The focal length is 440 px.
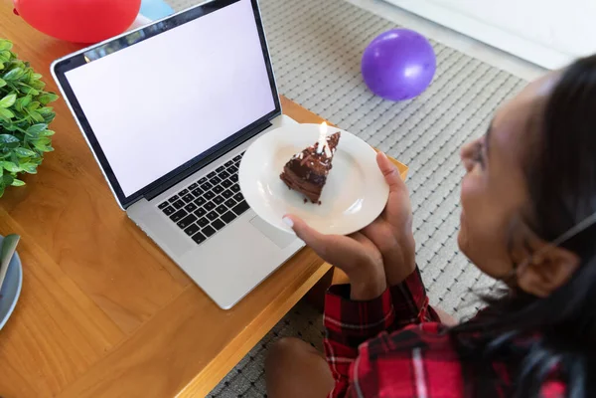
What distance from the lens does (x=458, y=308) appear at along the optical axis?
1218 mm

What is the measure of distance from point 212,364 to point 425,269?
0.86 meters

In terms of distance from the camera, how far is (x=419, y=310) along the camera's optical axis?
788 mm

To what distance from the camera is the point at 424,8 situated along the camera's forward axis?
2.20 m

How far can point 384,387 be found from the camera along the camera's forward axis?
0.54m

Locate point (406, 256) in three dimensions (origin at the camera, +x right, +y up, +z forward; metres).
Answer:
(0.19, -0.10, 0.79)

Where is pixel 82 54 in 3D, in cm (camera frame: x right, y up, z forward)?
(-31, 21, 64)

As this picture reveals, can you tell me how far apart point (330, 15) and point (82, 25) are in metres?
1.50

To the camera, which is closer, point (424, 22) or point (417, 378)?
point (417, 378)

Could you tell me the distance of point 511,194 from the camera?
1.65 feet

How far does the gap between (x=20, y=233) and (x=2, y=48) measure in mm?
314

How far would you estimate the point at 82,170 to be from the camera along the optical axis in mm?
867

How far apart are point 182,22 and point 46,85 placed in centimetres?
45

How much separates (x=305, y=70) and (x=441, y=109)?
60cm

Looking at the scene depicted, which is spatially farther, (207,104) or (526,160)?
(207,104)

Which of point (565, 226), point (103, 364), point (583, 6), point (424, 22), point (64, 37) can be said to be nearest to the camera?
point (565, 226)

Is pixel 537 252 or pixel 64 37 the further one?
pixel 64 37

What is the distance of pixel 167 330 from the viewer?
0.67m

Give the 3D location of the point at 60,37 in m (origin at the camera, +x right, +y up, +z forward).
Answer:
(-0.56, 0.38, 1.04)

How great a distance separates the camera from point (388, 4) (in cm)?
235

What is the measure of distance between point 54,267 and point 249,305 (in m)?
0.33

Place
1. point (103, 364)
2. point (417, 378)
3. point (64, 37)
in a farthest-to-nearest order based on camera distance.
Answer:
1. point (64, 37)
2. point (103, 364)
3. point (417, 378)

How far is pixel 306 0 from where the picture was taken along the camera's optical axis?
91.6 inches
